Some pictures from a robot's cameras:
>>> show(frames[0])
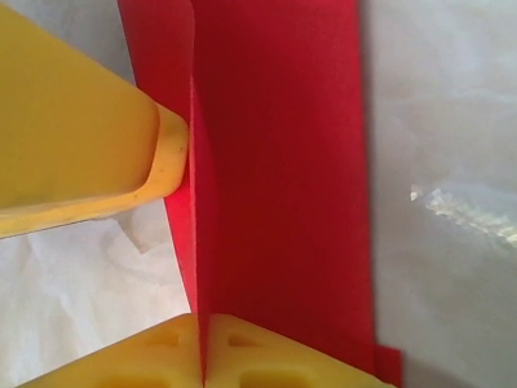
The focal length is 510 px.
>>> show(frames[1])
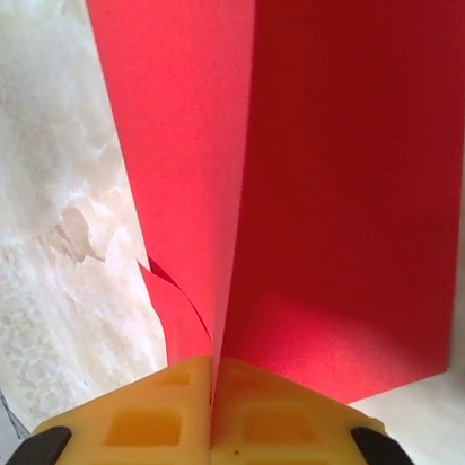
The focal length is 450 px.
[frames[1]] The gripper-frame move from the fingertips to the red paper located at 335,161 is 2 centimeters right, 4 centimeters up and 1 centimeter forward.
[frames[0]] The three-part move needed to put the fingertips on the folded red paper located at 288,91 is 2 centimeters right, 4 centimeters up and 3 centimeters forward.
